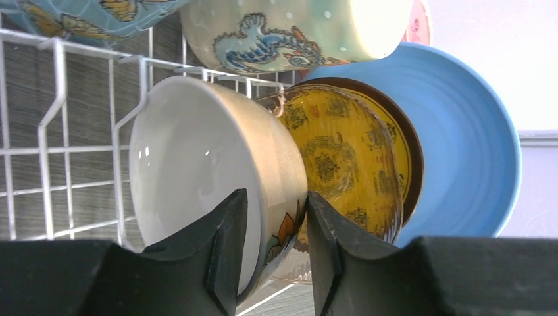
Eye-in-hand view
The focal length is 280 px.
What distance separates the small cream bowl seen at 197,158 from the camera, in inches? Depth: 6.5 in.
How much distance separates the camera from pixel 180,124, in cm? I'd say 15.5 cm.
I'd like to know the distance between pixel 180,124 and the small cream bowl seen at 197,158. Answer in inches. Roughly 0.9 in in a straight line.
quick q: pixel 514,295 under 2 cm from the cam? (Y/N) N
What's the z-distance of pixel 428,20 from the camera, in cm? 28.0 cm or so.
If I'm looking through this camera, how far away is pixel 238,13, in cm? Maybe 16.9 cm.
